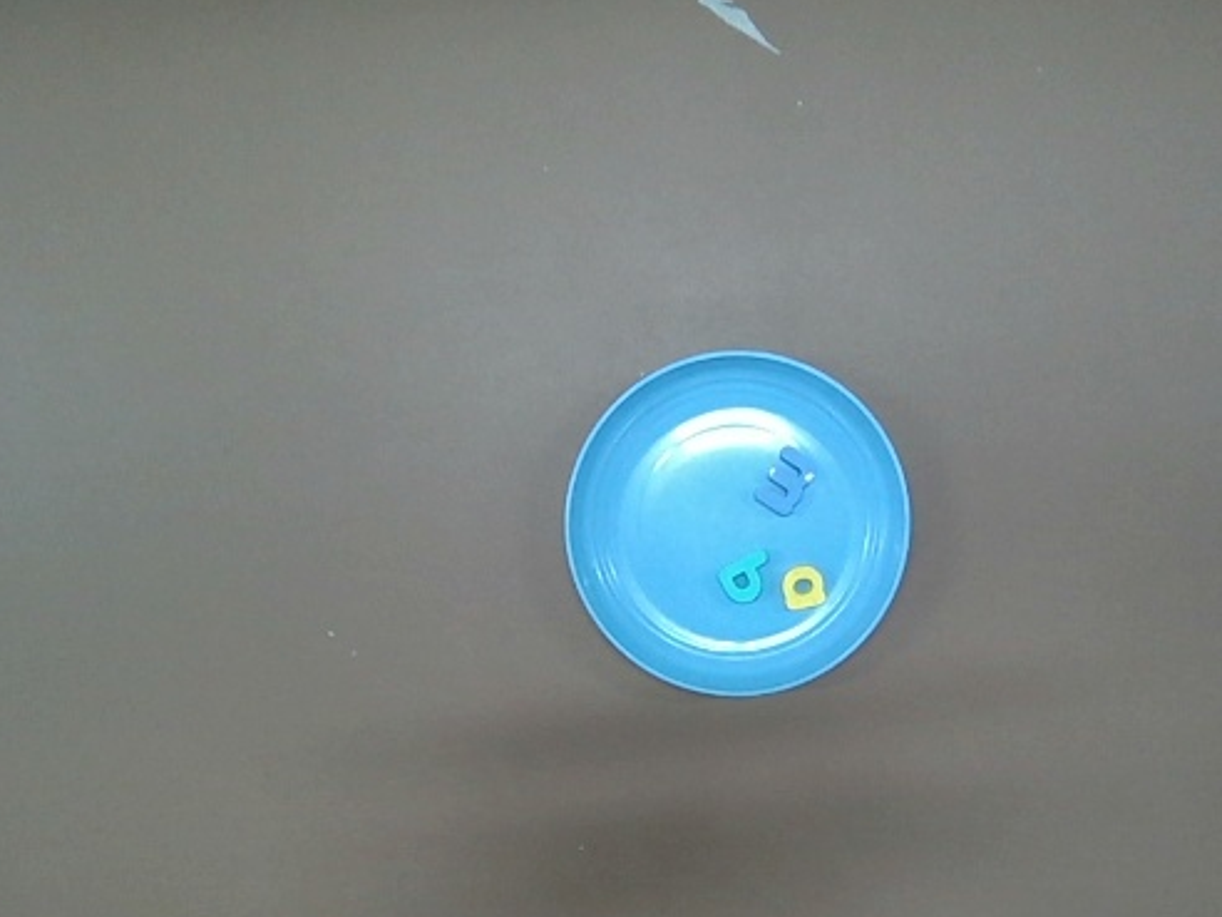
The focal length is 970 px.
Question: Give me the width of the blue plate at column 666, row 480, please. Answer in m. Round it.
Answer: Maybe 0.20 metres.

